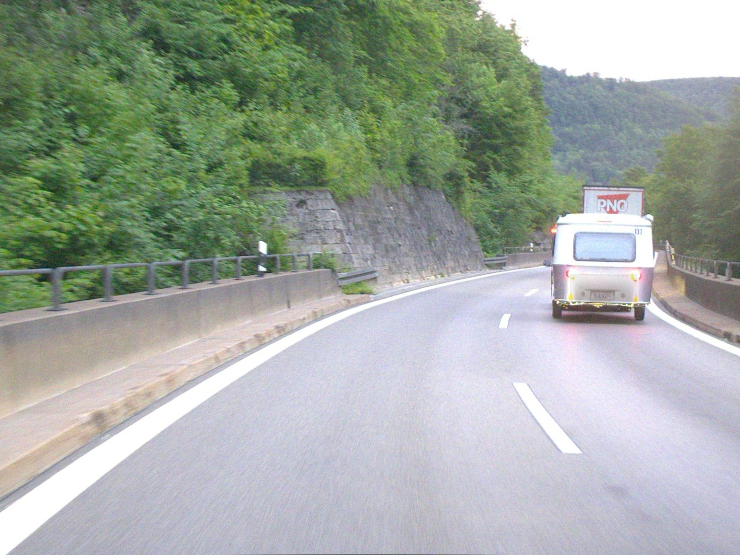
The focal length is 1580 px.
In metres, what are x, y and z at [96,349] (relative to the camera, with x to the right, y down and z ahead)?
(-2.63, 0.69, 15.21)

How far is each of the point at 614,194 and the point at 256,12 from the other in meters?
20.0

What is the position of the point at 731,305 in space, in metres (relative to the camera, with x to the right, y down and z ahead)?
(7.78, 0.58, 34.19)

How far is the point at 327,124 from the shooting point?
165 feet

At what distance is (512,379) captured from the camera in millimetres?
18779

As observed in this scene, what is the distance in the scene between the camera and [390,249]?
52004 mm

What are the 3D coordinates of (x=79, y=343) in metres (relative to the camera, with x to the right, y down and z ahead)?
(-2.66, 0.60, 14.47)

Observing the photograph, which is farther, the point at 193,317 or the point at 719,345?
the point at 719,345

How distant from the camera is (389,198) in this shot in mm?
55894

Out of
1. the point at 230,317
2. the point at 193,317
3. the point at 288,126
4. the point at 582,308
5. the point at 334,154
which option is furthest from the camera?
the point at 288,126

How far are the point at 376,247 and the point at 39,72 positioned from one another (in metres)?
15.9

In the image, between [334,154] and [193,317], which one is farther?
[334,154]

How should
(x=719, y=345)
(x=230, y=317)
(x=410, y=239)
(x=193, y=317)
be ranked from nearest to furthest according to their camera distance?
(x=193, y=317), (x=230, y=317), (x=719, y=345), (x=410, y=239)

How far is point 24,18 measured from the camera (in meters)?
41.7

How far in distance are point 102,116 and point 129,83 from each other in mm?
5039

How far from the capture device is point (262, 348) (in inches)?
873

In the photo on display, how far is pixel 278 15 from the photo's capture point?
53.1m

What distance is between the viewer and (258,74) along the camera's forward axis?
1897 inches

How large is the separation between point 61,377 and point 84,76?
27.1m

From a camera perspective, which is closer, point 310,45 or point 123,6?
point 123,6

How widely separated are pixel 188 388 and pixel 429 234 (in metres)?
46.4

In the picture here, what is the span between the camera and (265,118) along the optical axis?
48.9 metres

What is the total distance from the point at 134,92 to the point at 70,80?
2.03 metres
